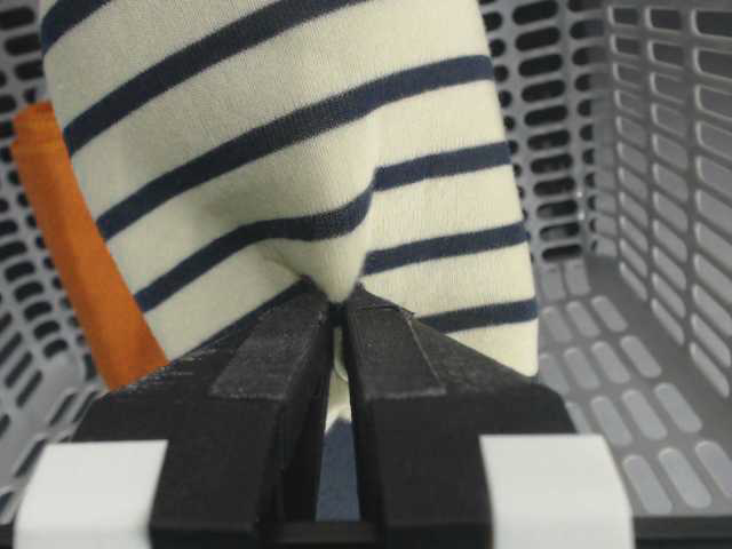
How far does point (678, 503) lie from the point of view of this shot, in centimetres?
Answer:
31.3 centimetres
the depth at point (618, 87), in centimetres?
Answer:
39.1 centimetres
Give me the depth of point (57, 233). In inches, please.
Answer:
13.1 inches
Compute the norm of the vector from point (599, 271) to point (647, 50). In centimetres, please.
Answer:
14.7 centimetres
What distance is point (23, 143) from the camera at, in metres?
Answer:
0.314 metres
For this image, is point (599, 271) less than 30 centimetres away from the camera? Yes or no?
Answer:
no
